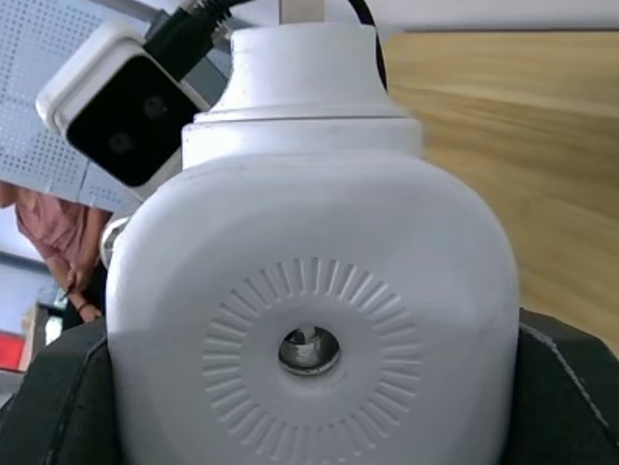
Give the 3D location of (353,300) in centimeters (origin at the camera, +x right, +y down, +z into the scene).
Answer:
(0.6, 0.9, 8.0)

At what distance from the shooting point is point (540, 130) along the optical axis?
47.8 centimetres

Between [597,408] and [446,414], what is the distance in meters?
0.02

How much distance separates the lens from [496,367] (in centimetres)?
8.4

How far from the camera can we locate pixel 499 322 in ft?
0.27

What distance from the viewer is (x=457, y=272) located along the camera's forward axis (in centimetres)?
8.1

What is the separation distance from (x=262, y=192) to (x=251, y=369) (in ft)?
0.08

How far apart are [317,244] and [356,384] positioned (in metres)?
0.02

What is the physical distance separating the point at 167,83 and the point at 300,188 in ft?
0.53

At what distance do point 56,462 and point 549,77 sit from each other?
49.5cm

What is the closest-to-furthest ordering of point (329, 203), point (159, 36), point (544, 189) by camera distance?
point (329, 203) < point (159, 36) < point (544, 189)

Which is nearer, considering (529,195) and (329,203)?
(329,203)

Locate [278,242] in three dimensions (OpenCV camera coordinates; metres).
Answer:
(-0.004, 0.001, 0.078)

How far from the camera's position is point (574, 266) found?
0.41 metres

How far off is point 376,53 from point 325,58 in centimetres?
1.5

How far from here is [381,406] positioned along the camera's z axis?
0.274ft

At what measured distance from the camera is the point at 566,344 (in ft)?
0.26

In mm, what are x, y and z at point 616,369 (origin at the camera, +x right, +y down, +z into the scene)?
(36, 16, 74)

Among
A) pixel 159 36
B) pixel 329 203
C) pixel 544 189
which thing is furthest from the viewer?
pixel 544 189

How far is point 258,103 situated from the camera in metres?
0.09

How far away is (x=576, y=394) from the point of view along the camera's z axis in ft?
0.24

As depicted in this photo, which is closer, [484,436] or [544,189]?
[484,436]

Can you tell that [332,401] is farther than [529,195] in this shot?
No
